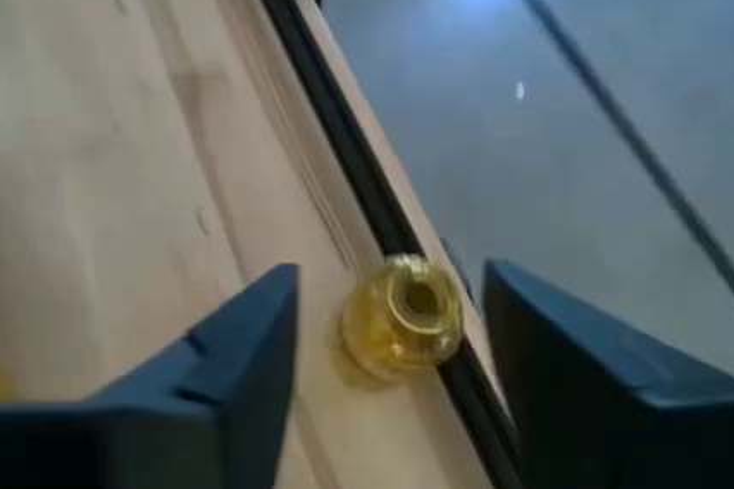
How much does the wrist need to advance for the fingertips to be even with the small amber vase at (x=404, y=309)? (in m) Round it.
Around 0.15 meters forward.
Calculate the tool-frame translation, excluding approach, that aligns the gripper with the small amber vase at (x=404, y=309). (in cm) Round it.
Go 2 centimeters to the right and 10 centimeters down.
